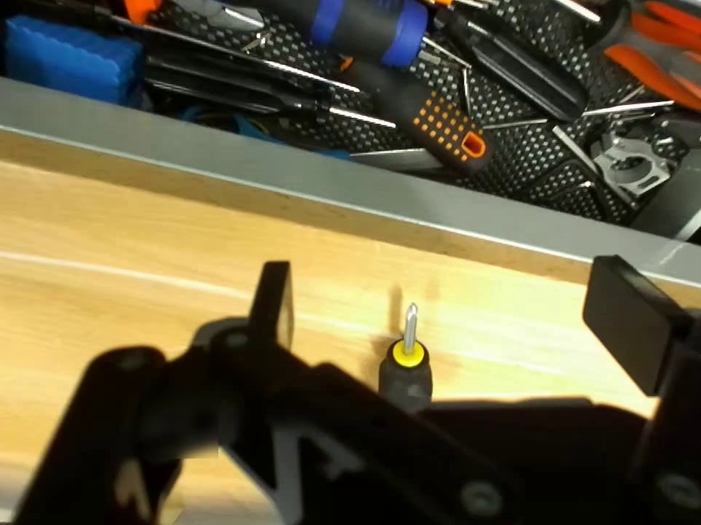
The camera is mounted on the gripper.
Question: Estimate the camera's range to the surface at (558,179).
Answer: ~33.8 centimeters

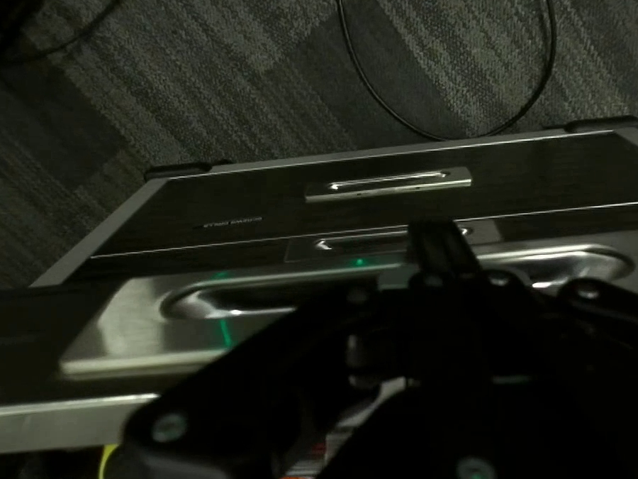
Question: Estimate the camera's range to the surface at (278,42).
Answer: ~118.2 centimeters

